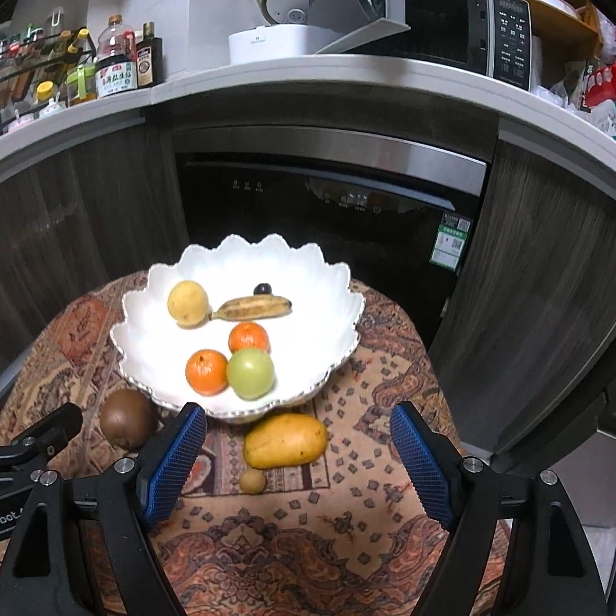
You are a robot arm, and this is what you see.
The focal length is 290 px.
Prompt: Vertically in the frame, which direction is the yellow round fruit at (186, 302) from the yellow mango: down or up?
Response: up

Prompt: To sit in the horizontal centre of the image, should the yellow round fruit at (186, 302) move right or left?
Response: right

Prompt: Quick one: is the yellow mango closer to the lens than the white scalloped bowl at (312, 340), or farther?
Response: closer

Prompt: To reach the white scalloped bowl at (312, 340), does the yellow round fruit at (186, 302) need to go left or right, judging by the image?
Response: right

